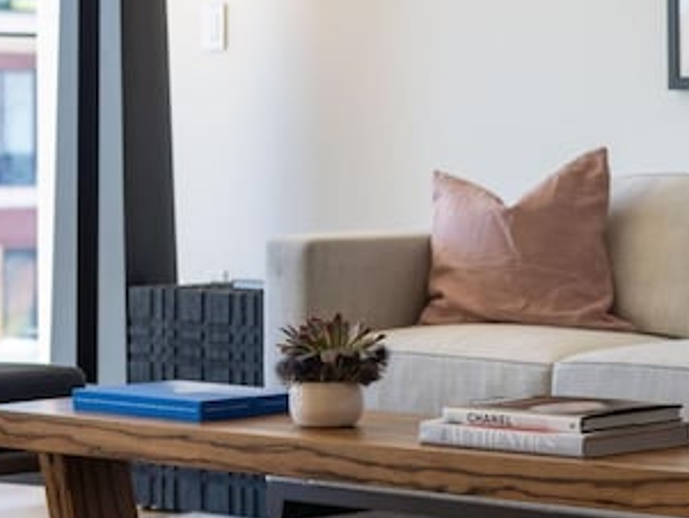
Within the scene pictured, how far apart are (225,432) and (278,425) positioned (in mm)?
104

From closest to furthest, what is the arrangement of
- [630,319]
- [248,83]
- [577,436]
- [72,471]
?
[577,436] → [72,471] → [630,319] → [248,83]

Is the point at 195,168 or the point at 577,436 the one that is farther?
the point at 195,168

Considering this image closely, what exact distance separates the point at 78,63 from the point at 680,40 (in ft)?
4.91

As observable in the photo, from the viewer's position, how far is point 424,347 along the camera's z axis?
4956 mm

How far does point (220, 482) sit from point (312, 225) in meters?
0.92

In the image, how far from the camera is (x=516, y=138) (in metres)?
5.85

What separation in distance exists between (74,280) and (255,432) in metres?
2.23

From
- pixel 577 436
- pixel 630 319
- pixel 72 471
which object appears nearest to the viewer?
pixel 577 436

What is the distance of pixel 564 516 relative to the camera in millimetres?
4627

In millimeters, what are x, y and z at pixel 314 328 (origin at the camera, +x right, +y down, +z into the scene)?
(-47, 112, 3931)

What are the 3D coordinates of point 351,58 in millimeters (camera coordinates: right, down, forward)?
(17, -505, 6190)

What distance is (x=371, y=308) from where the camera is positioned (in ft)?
17.2

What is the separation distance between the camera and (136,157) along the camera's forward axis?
5.96m

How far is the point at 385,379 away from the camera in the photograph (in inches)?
196

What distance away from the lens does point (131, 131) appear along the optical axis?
5.96 m

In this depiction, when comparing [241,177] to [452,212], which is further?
[241,177]

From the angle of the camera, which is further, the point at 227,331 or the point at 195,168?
the point at 195,168

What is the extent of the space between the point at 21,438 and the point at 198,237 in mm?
2358

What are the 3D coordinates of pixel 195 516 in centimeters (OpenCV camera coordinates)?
(-34, 59, 563)

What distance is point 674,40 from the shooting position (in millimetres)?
5511

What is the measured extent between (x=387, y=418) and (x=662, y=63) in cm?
180

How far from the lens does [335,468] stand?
372cm
